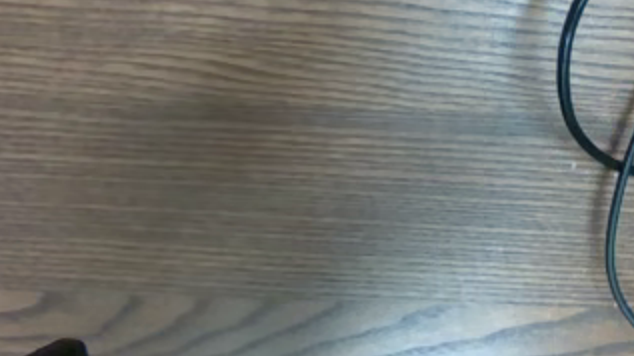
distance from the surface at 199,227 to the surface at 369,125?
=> around 3.6 in
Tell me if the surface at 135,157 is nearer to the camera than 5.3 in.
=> no
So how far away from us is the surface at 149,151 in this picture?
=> around 12.0 in
